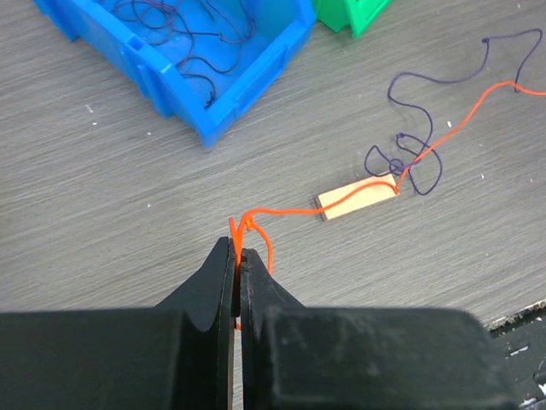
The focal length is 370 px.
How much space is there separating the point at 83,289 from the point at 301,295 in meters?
0.20

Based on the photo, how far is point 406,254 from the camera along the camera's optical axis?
0.36 meters

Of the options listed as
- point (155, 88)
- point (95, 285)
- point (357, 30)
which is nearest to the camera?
point (155, 88)

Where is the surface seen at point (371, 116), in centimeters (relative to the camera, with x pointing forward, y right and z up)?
(38.5, 10.0, 9.0)

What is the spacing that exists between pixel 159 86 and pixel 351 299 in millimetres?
253

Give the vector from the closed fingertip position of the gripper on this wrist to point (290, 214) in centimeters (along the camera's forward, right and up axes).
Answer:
(20.7, 3.0, 0.9)

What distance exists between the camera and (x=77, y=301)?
1.045 feet

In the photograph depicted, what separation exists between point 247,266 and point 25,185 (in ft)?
1.06

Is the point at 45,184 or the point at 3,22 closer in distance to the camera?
the point at 45,184

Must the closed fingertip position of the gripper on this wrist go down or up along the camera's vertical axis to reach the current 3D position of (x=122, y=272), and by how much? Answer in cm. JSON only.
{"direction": "down", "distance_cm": 4.3}

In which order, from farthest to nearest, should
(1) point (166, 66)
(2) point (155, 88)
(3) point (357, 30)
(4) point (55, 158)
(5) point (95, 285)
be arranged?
(3) point (357, 30), (4) point (55, 158), (5) point (95, 285), (2) point (155, 88), (1) point (166, 66)

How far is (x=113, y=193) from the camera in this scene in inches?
13.48

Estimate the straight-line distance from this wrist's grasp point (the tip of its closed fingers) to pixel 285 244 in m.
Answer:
0.20

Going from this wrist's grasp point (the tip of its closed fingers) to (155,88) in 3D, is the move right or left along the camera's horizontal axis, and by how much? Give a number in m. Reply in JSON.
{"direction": "left", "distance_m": 0.082}

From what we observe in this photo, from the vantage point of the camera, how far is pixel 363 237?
1.174ft

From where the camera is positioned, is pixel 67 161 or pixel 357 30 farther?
pixel 357 30

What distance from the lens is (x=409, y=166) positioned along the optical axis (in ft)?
1.24

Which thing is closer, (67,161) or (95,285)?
(95,285)

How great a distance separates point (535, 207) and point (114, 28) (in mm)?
414

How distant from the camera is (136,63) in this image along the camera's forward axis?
273 millimetres

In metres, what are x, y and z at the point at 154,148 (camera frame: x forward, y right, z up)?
(0.356, -0.117, 0.056)

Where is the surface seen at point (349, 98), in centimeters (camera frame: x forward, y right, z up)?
(38.7, 7.8, 11.0)

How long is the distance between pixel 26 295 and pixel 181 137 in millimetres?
204

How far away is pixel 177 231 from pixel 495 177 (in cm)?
31.9

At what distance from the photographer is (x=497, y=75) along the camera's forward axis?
41.0cm

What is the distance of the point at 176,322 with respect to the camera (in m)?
0.04

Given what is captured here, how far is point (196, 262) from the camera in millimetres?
337
